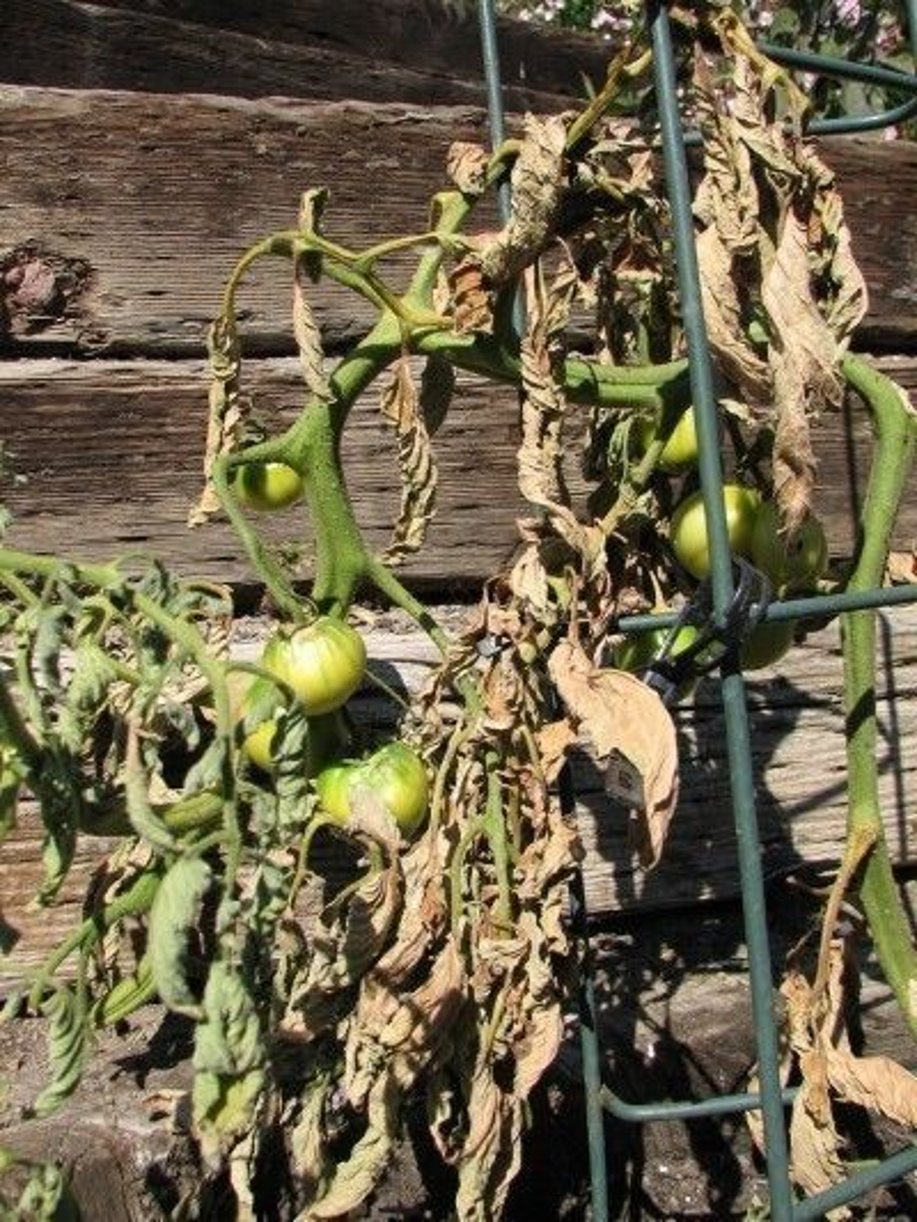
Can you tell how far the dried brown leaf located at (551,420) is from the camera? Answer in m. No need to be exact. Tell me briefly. Maybe 1.3 metres.
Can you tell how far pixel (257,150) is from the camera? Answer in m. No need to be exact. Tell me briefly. Maybe 1.8 metres.
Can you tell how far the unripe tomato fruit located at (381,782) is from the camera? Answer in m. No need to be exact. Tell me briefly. Maybe 1.4 metres.
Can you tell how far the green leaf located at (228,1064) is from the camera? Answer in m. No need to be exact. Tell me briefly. Maybe 1.1 metres.
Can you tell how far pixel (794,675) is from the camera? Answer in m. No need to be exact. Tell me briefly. Maybe 1.8 metres.
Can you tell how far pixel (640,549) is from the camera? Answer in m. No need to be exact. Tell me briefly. Maybe 1.5 metres.
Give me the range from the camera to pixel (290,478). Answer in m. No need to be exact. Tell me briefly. It's 1.4 metres away.
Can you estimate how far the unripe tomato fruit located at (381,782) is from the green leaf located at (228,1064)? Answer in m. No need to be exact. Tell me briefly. Best guess: 0.3 metres.
